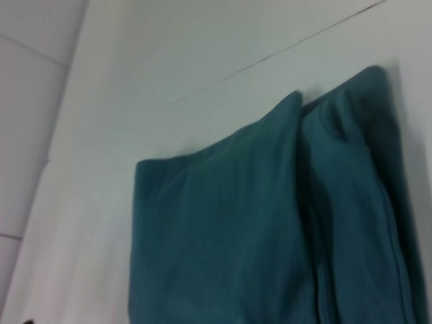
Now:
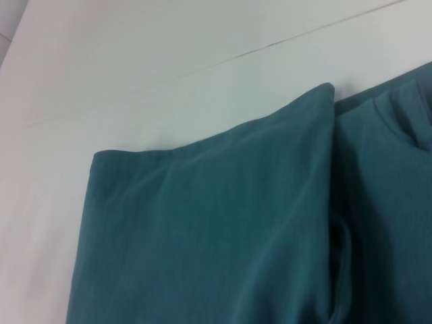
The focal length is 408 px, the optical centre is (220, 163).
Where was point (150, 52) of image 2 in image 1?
[171, 72]
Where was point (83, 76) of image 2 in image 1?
[124, 97]
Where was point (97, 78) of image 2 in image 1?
[135, 98]
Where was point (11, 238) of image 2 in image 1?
[85, 234]
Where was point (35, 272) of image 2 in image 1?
[106, 257]
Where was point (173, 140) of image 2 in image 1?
[193, 145]
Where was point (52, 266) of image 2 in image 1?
[117, 252]
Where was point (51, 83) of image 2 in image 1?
[101, 104]
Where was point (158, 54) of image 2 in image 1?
[178, 74]
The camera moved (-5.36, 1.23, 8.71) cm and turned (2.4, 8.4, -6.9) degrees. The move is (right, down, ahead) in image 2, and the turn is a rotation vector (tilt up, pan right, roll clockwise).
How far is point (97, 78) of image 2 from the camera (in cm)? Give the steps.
In image 1: (135, 98)
Lens distortion: small
With the camera's turn undone = (135, 98) rotated by (-2.4, -8.4, 6.9) degrees = (79, 99)
Disparity in y = 99 - 78 = 21 px
Pixels from centre = 99 - 163 = -64 px
Depth = (focal length * move down - pixels from centre * move ahead) / disparity = (408 * 1.23 - (-64) * 8.71) / 21 = (501.84 - (-557.44)) / 21 = 1059.28 / 21 = 50.4 cm
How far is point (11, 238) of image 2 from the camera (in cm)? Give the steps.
In image 1: (85, 234)
Lens distortion: small
With the camera's turn undone = (85, 234) rotated by (-2.4, -8.4, 6.9) degrees = (4, 235)
Disparity in x = 4 - 11 = -7 px, too small to triangulate
Depth ≈ 46.3 cm
